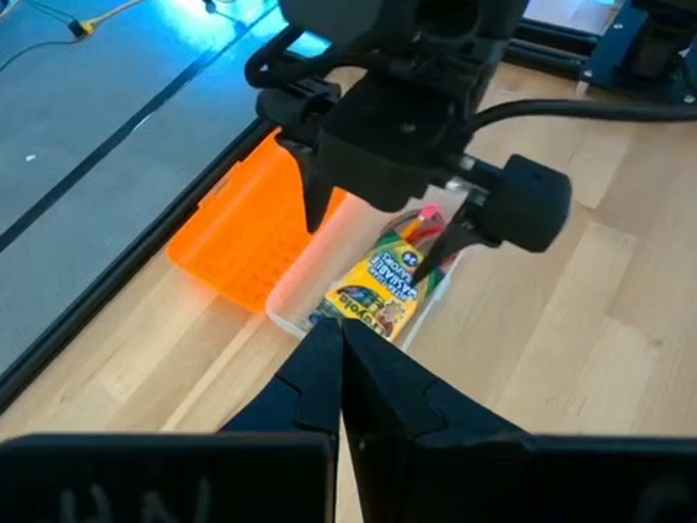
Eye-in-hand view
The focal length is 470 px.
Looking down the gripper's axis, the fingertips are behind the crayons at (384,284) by 30.2 cm.
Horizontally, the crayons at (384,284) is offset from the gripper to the right.
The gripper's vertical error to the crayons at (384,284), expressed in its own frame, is 10.7 cm down.
